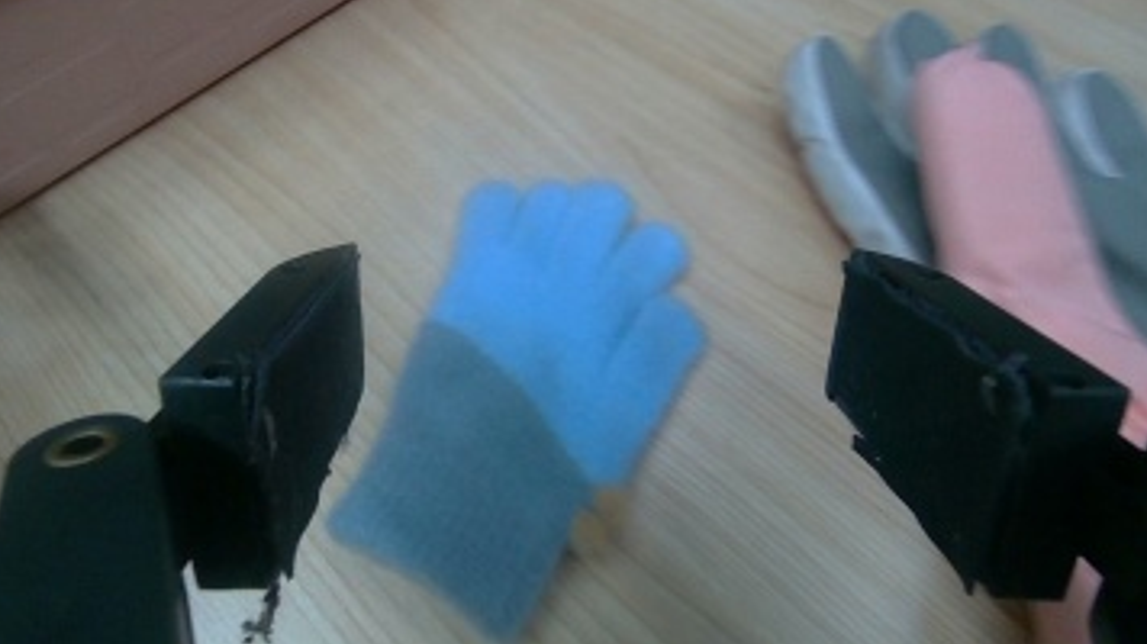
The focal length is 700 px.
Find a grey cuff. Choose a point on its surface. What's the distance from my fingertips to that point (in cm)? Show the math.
Where the fingertips would meet: at (582, 301), depth ~ 11.2 cm
Grey cuff: at (468, 494), depth ~ 17.8 cm
Forward = object depth - fingertip depth = 17.8 - 11.2 = 6.6 cm
Right of the fingertips ~ -2.4 cm
Down from the fingertips ~ 5.3 cm
Straight-line distance = sqrt(forward**2 + right**2 + down**2) = sqrt(6.6**2 + (-2.4)**2 + 5.3**2) = 8.8 cm
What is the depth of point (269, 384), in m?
0.066
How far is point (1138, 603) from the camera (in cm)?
6.0
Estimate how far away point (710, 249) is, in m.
0.230
